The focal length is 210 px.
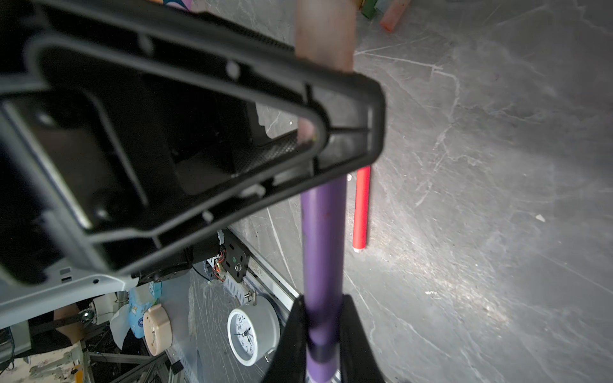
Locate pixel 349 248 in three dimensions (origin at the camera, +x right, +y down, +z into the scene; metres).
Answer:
(0.037, 0.077, 0.278)

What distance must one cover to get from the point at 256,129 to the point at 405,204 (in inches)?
7.15

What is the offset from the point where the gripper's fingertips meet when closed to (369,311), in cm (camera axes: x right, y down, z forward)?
(6.2, 9.9, 17.5)

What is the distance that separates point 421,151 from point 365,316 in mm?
200

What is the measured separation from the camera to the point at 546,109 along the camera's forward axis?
0.165 meters

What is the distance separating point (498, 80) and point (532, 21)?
42 mm

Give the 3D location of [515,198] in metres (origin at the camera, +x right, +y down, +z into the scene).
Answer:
(0.163, 0.011, 0.180)

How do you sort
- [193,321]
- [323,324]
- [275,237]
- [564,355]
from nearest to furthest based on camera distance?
[323,324], [564,355], [275,237], [193,321]

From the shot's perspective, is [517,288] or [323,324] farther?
[517,288]

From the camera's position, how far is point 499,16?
0.177 m

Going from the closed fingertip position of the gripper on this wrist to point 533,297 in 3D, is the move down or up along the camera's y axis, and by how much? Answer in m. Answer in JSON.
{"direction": "down", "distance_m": 0.038}

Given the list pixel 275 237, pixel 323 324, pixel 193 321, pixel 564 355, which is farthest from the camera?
pixel 193 321

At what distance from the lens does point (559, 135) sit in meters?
0.162

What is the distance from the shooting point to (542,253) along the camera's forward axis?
173mm

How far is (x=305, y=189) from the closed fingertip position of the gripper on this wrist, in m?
0.065

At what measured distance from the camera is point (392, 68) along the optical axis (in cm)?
23.0

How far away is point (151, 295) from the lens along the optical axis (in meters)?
0.702

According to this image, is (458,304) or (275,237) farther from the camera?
(275,237)

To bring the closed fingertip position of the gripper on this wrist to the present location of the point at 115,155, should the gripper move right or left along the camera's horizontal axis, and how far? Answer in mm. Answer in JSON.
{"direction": "left", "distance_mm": 48}

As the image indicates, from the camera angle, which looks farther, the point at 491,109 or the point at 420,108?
the point at 420,108

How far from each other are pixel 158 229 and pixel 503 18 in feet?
0.866

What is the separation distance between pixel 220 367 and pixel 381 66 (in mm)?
660

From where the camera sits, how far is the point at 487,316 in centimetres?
19.8

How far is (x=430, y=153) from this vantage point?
21.5 cm

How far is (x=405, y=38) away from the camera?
8.63 inches

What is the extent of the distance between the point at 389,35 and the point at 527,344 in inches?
11.79

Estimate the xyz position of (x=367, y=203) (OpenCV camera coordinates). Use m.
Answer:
(0.055, 0.021, 0.252)
